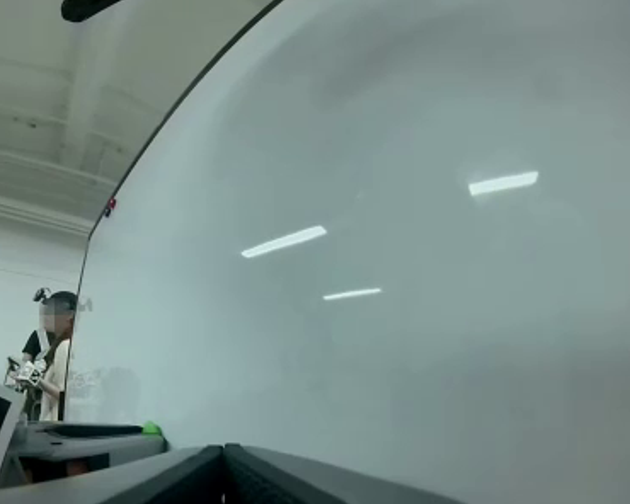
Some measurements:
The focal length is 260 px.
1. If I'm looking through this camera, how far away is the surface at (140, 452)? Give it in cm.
Approximately 11.4 centimetres.
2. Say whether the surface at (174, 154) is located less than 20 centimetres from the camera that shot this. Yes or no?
No.
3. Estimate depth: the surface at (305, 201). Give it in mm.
Roughly 154 millimetres from the viewpoint.
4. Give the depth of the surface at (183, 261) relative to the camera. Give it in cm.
Maybe 21.7 centimetres.
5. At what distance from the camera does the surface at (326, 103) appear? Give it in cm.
Its depth is about 17.1 centimetres.
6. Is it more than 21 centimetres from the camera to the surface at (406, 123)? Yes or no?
No.
